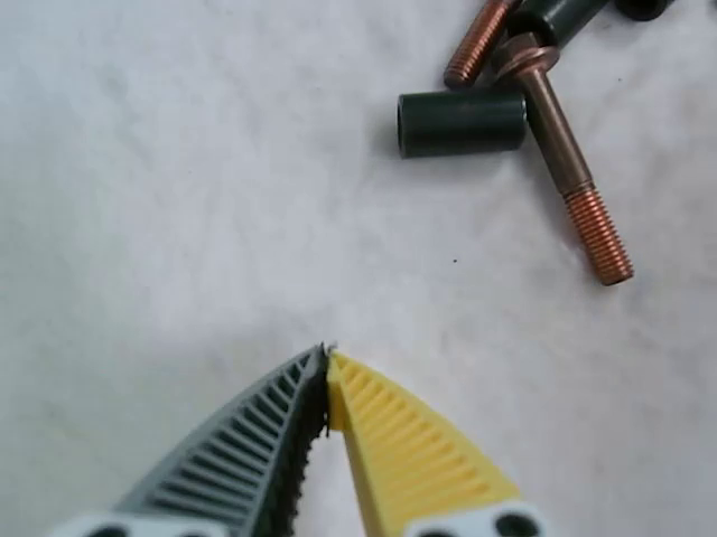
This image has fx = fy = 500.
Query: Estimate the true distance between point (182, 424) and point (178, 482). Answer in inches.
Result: Estimated: 2.4 in.
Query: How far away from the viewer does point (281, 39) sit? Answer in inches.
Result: 6.4 in or so.
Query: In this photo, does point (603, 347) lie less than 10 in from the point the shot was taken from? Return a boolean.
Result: true
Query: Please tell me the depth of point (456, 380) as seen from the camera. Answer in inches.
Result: The camera is 5.5 in from point (456, 380).
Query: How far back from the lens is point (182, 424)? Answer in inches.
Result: About 5.4 in.
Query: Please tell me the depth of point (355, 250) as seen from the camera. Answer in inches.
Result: Around 5.8 in.
